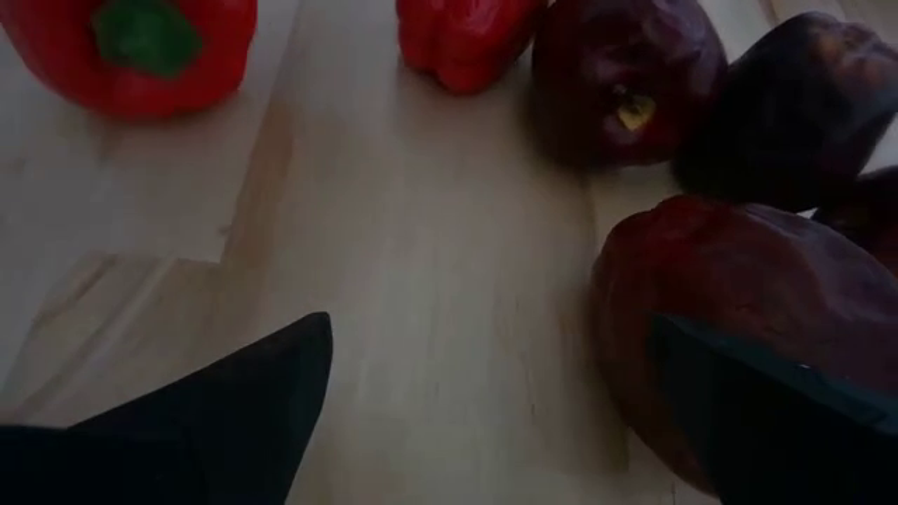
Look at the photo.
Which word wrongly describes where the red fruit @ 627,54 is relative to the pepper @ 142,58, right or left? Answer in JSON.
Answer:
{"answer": "left"}
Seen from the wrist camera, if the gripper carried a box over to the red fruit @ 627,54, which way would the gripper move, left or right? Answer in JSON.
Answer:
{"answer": "right"}
